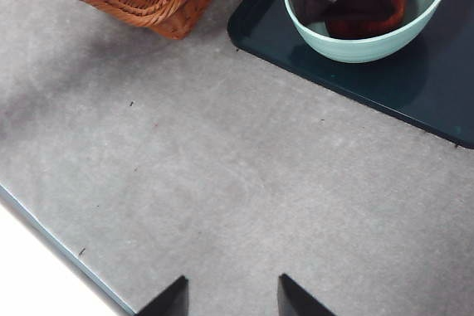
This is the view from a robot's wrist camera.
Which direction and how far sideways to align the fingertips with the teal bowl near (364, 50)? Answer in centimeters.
right by 9.5
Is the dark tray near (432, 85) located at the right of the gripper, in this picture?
Yes.
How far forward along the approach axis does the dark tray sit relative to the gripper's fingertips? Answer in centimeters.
20.5
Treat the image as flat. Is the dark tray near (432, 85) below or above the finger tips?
Above.
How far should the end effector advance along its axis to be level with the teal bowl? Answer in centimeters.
18.7
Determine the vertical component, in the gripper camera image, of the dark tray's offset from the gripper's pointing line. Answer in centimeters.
up by 4.8
